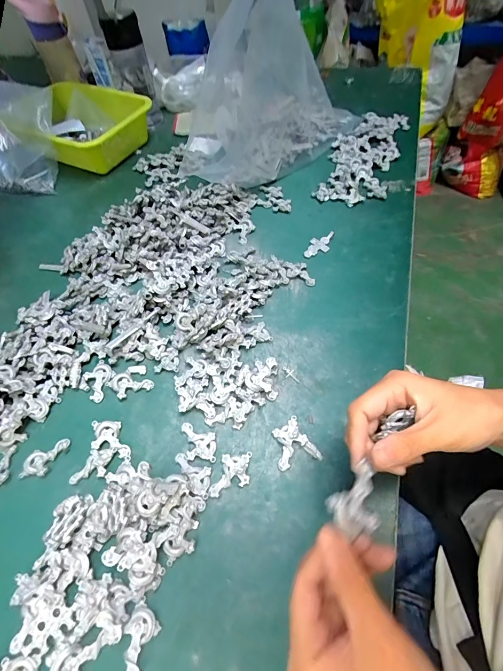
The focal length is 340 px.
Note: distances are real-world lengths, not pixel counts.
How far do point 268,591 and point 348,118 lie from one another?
76.6 cm

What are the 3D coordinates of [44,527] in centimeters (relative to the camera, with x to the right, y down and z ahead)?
(-19.4, 18.0, 31.8)

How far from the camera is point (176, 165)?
649mm

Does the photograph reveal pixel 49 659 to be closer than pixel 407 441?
No

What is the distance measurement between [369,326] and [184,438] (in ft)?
0.83

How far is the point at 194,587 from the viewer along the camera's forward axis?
281mm

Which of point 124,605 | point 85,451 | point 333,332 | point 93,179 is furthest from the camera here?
point 93,179

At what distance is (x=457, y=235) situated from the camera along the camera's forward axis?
1606mm

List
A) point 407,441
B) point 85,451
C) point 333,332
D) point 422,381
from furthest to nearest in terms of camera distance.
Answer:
point 333,332 → point 85,451 → point 422,381 → point 407,441

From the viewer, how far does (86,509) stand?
307mm

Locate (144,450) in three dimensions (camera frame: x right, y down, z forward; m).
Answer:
(-0.110, 0.119, 0.351)

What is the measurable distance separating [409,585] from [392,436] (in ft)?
0.80

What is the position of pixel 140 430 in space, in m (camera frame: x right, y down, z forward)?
(-0.119, 0.102, 0.363)

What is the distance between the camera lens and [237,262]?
48.0 cm

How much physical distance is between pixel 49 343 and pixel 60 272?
0.505 ft

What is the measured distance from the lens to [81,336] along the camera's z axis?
426mm

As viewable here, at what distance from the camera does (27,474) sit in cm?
33.7

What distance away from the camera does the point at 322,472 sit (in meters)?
0.32

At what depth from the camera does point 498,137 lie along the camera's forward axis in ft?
5.07

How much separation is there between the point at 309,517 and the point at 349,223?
0.41m

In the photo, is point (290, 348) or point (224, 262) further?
point (224, 262)

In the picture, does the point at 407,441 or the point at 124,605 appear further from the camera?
the point at 124,605

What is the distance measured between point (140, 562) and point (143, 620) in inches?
1.57
